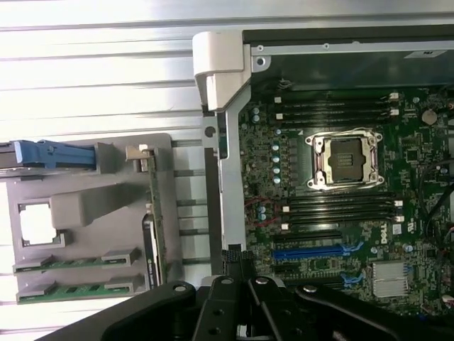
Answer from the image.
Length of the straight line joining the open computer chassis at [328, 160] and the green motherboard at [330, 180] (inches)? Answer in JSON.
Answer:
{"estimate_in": 1.0}
